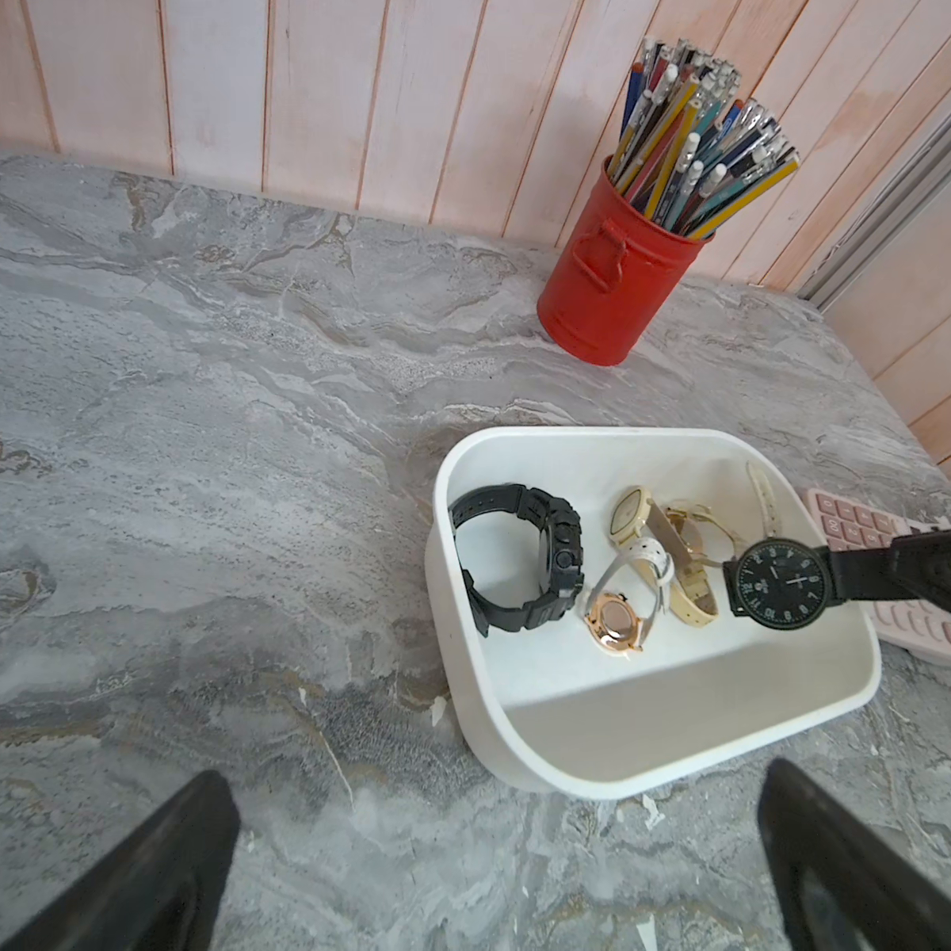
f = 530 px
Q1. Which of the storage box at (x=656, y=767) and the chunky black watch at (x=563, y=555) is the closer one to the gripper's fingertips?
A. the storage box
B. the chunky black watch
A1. A

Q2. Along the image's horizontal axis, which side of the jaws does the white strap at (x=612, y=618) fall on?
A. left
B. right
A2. B

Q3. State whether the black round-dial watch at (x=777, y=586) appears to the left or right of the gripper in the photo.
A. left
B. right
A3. B

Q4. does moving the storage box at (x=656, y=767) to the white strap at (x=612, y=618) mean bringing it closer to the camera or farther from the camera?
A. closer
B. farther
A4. B

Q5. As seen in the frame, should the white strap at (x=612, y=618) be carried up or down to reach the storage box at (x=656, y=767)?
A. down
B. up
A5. A

